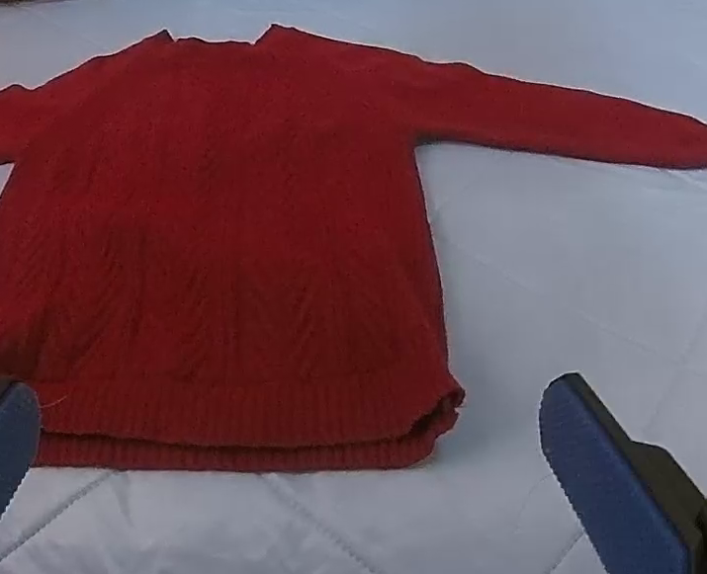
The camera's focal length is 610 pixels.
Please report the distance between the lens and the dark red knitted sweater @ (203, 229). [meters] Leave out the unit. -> 0.49
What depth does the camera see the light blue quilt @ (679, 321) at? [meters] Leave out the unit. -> 0.45
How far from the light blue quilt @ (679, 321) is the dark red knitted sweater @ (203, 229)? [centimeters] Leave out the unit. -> 40
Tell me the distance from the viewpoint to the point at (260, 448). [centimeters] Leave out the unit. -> 38
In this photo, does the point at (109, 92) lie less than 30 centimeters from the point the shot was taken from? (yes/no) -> No
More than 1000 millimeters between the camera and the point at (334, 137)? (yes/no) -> No
